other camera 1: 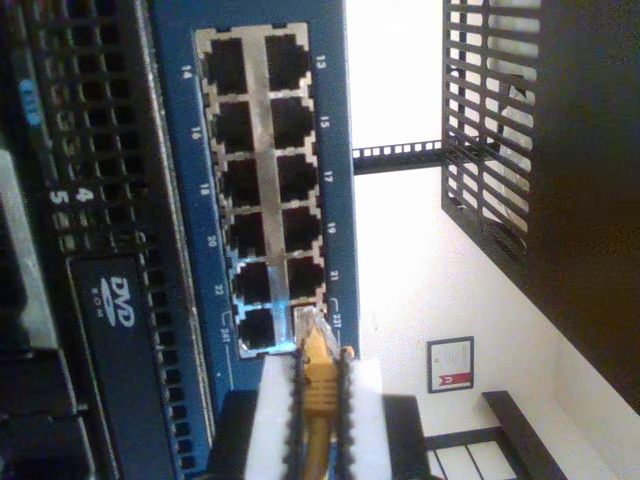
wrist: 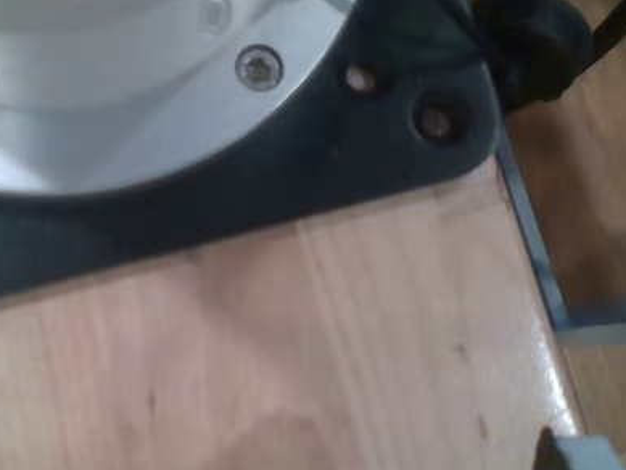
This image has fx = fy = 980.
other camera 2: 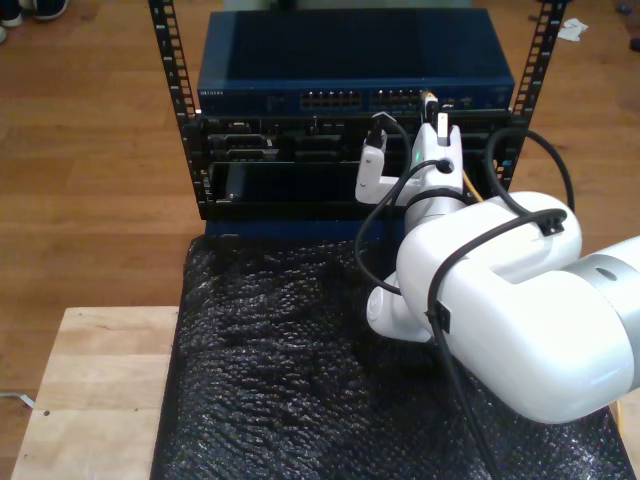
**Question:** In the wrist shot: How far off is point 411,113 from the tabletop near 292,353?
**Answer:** About 53 mm.

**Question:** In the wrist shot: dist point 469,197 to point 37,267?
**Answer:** About 86 mm.

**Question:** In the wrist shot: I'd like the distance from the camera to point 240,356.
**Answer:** About 188 mm.

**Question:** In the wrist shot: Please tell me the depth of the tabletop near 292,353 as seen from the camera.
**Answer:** About 189 mm.

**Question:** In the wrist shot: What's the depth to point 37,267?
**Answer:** About 163 mm.

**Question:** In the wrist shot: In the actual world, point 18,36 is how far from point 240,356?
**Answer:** About 97 mm.

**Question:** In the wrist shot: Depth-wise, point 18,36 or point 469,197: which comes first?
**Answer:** Point 18,36.

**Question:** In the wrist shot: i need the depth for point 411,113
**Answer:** About 194 mm.

